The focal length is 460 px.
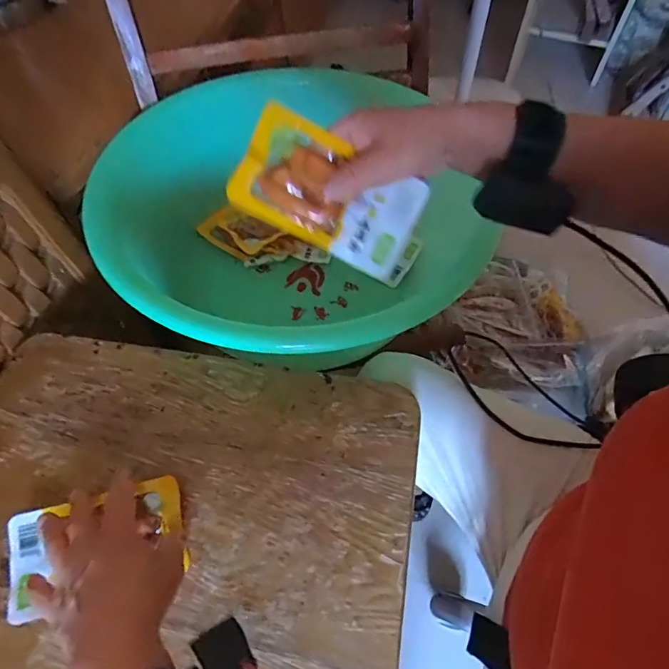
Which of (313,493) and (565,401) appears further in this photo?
(565,401)

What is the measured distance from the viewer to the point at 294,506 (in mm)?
404

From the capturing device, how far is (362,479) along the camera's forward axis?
414 millimetres

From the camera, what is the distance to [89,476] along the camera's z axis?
1.402ft

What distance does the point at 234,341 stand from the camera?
1.357ft

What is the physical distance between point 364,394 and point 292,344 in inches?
3.75

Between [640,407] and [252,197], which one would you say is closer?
[640,407]

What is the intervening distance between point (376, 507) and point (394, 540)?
3.0 centimetres

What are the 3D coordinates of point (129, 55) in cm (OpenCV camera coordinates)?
(-26.2, -35.6, 58.9)

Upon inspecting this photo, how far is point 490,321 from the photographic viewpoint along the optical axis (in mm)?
860

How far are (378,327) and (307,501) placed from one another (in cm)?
16.7

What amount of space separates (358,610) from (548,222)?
0.336 metres

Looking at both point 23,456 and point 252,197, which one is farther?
point 23,456

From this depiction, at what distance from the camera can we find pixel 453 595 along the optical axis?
760 mm

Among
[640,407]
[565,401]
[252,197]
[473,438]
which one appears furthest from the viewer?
[565,401]

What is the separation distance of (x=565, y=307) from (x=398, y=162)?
27.21 inches

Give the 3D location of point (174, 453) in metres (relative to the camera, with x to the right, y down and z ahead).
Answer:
(-0.149, 0.111, 0.431)

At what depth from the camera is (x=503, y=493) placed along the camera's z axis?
17.64 inches

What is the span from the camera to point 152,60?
0.607 meters

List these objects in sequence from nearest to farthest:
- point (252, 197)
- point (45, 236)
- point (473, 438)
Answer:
1. point (252, 197)
2. point (473, 438)
3. point (45, 236)

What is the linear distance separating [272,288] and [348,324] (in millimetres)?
299

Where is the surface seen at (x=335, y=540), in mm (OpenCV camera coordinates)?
(1, 173, 389)

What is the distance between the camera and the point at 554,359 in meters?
0.830
